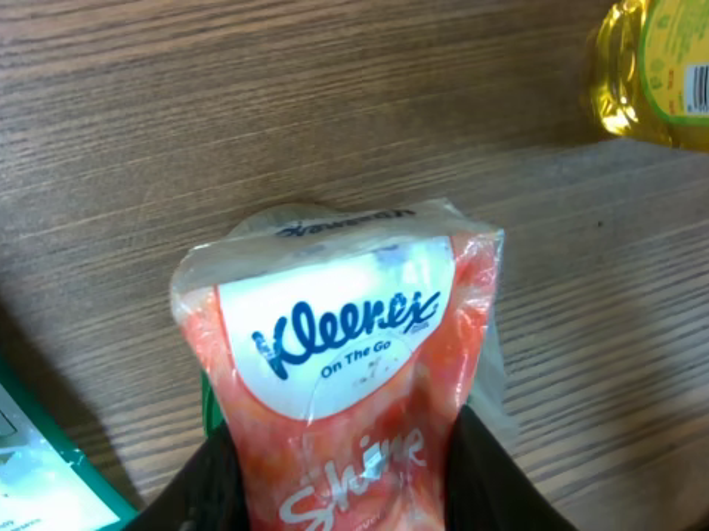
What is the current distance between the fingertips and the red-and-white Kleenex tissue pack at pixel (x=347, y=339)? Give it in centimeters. Approximately 3.3 centimeters.
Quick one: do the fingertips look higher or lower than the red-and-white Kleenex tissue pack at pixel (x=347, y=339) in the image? Lower.
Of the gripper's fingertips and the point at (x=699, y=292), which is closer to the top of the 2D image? The point at (x=699, y=292).
